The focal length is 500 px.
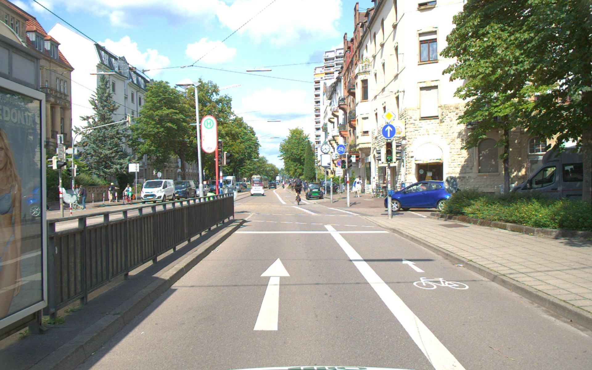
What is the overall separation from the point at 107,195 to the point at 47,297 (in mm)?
47916

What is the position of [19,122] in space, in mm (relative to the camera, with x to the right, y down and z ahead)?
(-2304, -461, 4077)

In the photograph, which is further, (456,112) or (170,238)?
(456,112)

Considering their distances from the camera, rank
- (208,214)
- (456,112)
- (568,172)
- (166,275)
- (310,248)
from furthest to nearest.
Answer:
(456,112) → (568,172) → (208,214) → (310,248) → (166,275)

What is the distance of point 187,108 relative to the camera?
57.4 m

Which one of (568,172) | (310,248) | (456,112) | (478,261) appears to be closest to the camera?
(478,261)

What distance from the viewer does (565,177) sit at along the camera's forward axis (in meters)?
17.9

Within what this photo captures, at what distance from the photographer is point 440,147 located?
32364 mm

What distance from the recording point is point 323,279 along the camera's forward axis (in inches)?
306

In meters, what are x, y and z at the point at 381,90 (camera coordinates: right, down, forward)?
(6.85, -7.44, 42.49)

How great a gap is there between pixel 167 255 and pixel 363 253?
4.16 m

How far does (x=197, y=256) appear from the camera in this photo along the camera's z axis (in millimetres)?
9381

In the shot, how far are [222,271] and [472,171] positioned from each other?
25978 millimetres

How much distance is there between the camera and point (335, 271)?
27.9 ft

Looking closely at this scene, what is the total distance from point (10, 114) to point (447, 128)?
30.6m

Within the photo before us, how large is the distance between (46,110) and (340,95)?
71.9 metres

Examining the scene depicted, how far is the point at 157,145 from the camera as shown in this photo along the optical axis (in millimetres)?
58976

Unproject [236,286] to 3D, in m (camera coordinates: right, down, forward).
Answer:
(-0.93, 1.43, 7.13)

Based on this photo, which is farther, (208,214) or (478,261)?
(208,214)

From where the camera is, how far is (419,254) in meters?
10.6

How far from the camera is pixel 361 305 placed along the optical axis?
6.18 metres

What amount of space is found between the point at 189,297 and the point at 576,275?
5.60 m

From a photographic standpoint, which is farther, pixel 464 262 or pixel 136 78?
pixel 136 78
